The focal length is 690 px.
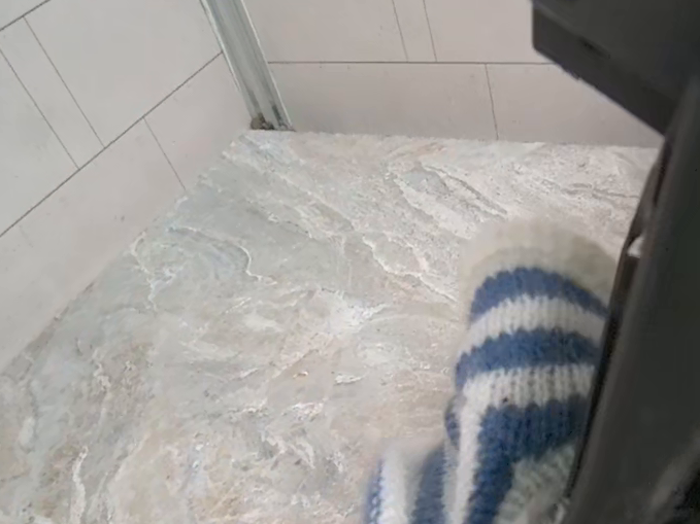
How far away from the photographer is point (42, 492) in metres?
0.576

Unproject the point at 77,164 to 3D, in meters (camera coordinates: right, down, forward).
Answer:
(-0.259, -0.078, 0.815)

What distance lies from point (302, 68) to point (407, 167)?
238mm

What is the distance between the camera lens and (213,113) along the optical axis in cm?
94.7

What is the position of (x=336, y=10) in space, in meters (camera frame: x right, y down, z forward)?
(-0.002, -0.250, 0.874)

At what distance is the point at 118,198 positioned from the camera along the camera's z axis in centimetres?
84.9

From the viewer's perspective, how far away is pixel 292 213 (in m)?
0.776

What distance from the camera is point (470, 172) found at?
733mm

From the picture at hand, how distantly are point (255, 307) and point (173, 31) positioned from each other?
365 millimetres

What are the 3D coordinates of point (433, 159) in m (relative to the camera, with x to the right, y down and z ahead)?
(0.094, -0.096, 0.773)

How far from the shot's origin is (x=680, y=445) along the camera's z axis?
0.218 feet

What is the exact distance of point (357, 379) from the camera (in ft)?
1.825

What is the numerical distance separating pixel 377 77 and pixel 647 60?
83.4 centimetres

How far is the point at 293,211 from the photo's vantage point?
0.780 m

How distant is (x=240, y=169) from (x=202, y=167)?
76mm

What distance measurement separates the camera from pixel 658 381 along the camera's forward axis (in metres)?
0.067

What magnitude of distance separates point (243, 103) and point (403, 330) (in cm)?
48.8
